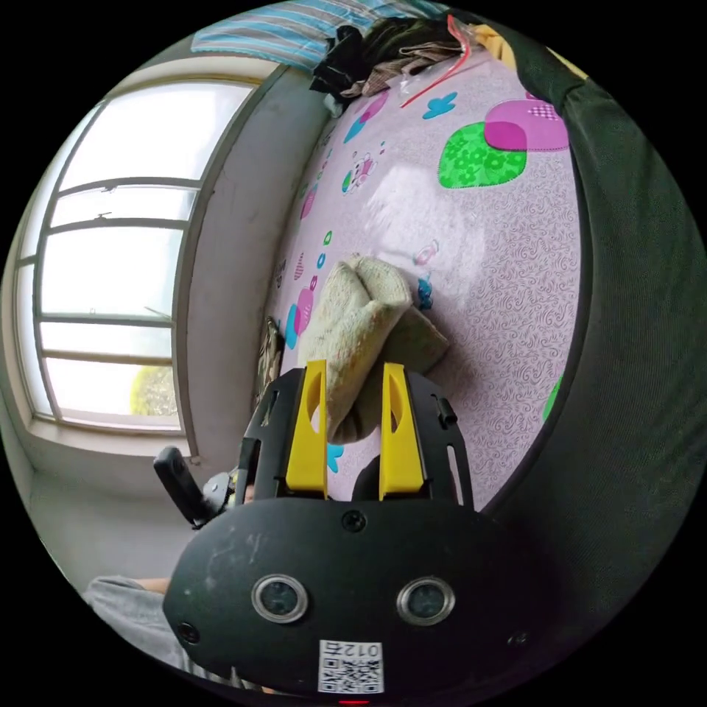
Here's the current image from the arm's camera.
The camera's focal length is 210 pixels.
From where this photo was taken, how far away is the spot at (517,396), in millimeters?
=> Close to 179 mm.
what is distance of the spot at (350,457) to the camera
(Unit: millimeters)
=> 422 mm or so.
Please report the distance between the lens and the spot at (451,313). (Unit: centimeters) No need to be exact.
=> Estimated at 25 cm.
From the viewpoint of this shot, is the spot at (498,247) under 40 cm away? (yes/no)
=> Yes
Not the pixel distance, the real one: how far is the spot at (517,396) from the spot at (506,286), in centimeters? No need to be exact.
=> Around 12 cm, point to point.
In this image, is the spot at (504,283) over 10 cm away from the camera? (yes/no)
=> Yes
